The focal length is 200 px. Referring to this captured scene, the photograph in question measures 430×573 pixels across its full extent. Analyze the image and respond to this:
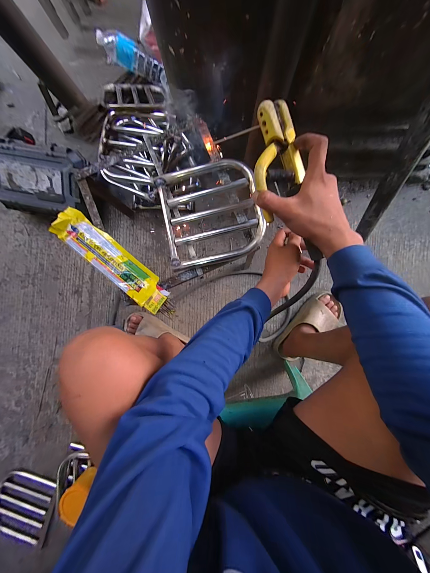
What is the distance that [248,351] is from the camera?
31.2cm

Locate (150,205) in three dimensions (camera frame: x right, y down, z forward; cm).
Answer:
(-24.5, -30.9, 77.1)

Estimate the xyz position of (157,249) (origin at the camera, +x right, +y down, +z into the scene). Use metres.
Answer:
(-0.230, -0.147, 0.805)

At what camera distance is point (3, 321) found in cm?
83.5

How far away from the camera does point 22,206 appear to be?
2.425 feet

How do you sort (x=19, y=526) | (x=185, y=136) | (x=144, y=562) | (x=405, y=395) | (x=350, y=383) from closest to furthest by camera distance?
(x=144, y=562) < (x=405, y=395) < (x=350, y=383) < (x=185, y=136) < (x=19, y=526)

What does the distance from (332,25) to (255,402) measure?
0.835 meters

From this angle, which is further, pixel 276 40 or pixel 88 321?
pixel 88 321

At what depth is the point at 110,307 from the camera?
80.4cm

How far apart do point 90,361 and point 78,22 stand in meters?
1.372

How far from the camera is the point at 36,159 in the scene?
2.168 feet

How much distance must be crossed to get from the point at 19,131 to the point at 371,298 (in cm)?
113.7

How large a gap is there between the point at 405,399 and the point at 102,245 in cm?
59.5

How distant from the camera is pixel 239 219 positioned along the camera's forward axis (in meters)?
0.502

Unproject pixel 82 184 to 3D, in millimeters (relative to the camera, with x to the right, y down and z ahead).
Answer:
(-342, -263, 520)

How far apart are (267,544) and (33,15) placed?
1688 mm

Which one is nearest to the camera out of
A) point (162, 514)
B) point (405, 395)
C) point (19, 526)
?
point (162, 514)

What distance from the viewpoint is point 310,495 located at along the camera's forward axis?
0.259m

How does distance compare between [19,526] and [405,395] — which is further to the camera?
[19,526]

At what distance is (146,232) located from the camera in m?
0.812

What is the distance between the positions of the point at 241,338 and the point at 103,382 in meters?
0.190

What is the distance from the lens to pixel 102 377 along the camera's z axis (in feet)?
0.822

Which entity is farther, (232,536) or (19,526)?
(19,526)
